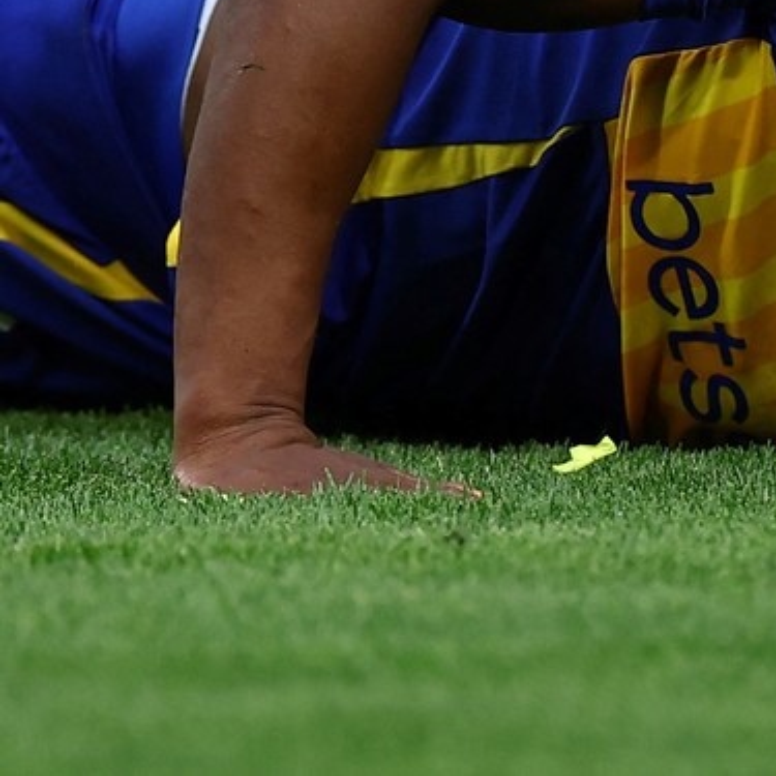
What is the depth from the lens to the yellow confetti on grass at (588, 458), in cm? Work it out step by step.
Edge pixels: (552, 470), (613, 440)
Real size across the line of sight ≈ 2.8 cm
Apparent size = sqrt((613 - 552)^2 + (470 - 440)^2) = 68 px
Focal length ≈ 21380 px
Distance from the camera = focal length * real size / apparent size = 21380 * 2.8 / 68 = 880.4 cm
